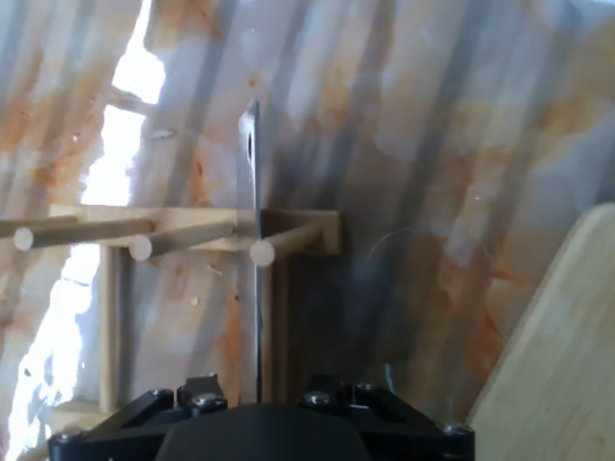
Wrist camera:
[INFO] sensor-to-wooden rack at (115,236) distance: 256 mm
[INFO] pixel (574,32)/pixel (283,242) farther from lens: Pixel (574,32)
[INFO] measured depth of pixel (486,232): 276 mm
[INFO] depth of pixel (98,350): 319 mm
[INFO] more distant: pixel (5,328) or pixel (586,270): Pixel (5,328)
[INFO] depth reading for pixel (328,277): 291 mm
